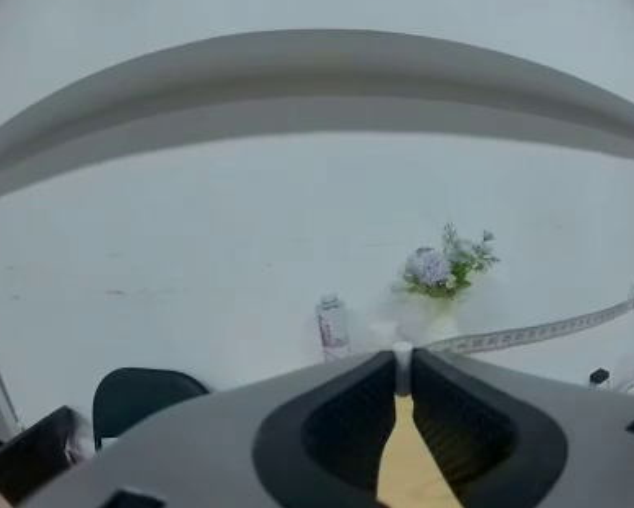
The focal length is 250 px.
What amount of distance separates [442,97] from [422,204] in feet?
1.001

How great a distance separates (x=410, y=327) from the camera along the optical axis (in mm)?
567

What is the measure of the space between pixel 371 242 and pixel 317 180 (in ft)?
0.620

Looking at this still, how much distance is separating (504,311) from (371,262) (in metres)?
0.408

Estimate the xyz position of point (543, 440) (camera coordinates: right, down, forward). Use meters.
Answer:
(0.046, 0.045, 0.033)

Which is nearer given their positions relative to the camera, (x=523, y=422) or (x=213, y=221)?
(x=523, y=422)

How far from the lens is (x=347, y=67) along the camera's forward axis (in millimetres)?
490

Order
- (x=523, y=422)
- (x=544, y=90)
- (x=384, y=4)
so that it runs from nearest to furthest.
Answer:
(x=523, y=422), (x=384, y=4), (x=544, y=90)

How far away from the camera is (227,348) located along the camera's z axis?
0.606m

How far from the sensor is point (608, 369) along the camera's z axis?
1.676 ft

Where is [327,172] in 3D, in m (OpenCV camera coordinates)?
(0.019, -0.186, 0.553)

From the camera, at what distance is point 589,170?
18.54 inches

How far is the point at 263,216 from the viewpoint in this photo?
0.573 meters

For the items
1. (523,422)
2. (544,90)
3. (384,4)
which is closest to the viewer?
(523,422)

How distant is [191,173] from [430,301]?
61.0 cm

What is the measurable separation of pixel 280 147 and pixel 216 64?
242mm

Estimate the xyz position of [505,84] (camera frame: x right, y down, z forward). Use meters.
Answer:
(0.480, -0.472, 0.441)

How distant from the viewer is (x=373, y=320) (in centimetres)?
57.3

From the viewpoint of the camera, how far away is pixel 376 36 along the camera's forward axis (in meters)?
0.372

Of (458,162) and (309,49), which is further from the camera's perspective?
(458,162)

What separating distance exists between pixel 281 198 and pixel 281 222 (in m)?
0.055

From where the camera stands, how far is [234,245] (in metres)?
0.583

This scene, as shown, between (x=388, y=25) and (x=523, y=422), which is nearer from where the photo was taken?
(x=523, y=422)
